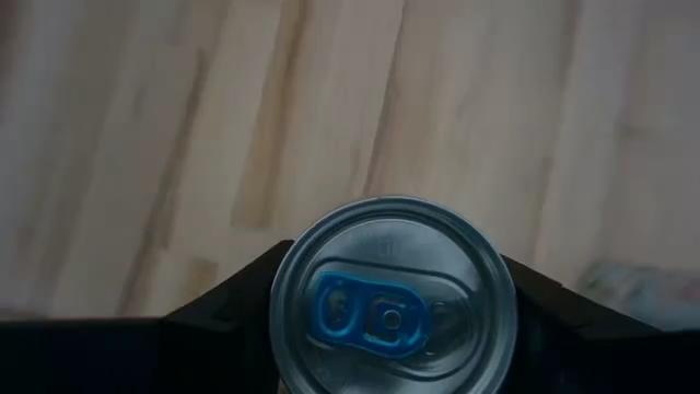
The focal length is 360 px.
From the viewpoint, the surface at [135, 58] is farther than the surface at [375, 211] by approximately 7.9 inches.
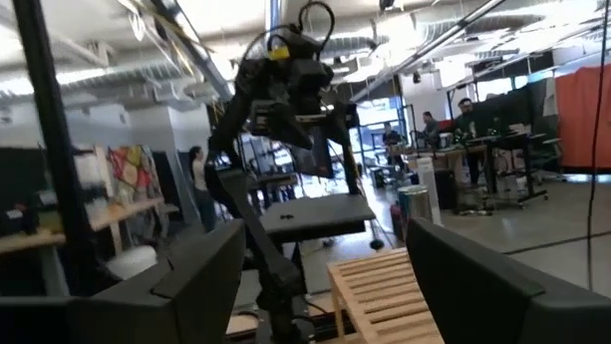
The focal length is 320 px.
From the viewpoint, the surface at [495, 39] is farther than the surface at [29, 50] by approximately 186.0 inches.
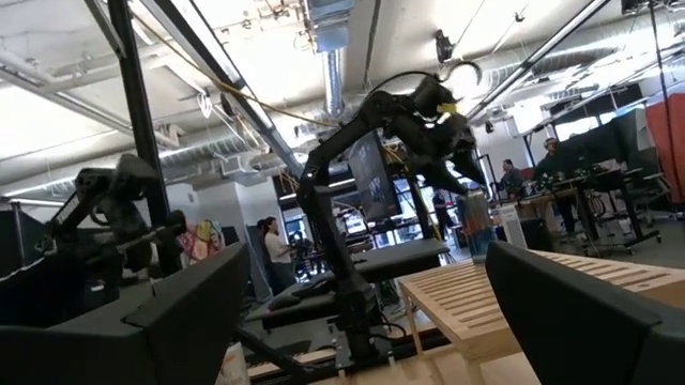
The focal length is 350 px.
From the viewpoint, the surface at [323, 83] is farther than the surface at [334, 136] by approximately 141.0 inches.
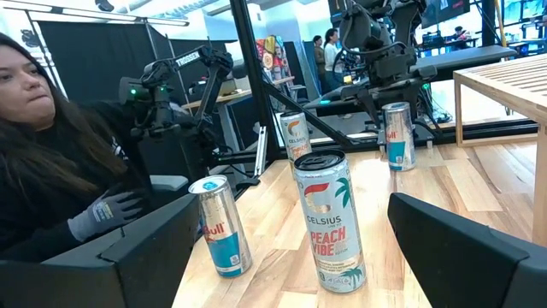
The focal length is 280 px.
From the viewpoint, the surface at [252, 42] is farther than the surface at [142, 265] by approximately 26.6 inches.
